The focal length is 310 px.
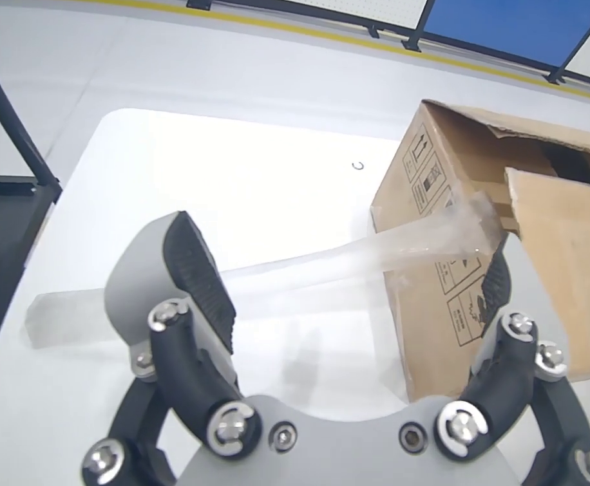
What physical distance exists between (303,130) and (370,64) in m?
1.84

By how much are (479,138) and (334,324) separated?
220 mm

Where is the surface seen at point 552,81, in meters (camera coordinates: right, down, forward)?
(2.350, -1.493, 2.335)

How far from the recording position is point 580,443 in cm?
5.7

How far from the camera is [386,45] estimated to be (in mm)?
2115

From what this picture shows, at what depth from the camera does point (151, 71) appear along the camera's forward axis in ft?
4.97

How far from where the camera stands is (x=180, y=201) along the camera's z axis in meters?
0.37

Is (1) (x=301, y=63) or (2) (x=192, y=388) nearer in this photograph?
(2) (x=192, y=388)

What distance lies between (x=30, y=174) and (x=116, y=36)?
1.02m

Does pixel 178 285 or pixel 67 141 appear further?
pixel 67 141

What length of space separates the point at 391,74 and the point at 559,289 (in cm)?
213.8

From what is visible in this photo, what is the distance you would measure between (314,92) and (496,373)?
179.4 centimetres

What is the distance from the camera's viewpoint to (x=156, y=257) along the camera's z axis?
9.0 centimetres

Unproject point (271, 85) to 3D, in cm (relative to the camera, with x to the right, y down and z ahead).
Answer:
(-12.9, -84.0, 161.3)

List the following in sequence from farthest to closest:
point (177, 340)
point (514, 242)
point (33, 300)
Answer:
1. point (33, 300)
2. point (514, 242)
3. point (177, 340)

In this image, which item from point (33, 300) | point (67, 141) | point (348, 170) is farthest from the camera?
point (67, 141)

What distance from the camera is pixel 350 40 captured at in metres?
2.05

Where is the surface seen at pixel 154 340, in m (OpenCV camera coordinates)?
(-0.033, 0.023, 0.080)

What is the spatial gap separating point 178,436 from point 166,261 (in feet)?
0.73

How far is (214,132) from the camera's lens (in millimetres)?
437

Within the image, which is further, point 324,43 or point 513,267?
point 324,43

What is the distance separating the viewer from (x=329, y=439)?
0.06m

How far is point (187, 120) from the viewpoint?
44.0 centimetres
